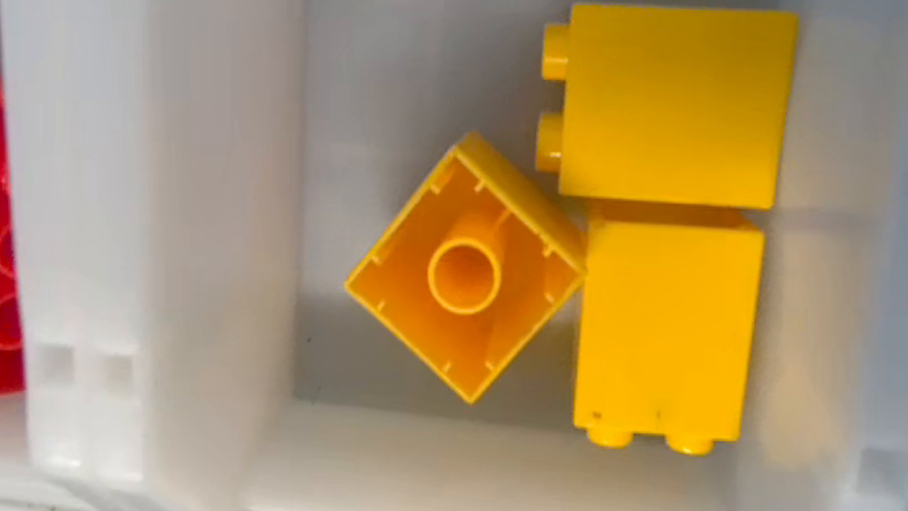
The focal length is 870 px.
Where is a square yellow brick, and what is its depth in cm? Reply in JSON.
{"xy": [664, 338], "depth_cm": 16.4}
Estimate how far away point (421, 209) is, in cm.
15.5
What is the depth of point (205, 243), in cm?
14.8
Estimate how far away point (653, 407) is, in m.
0.168
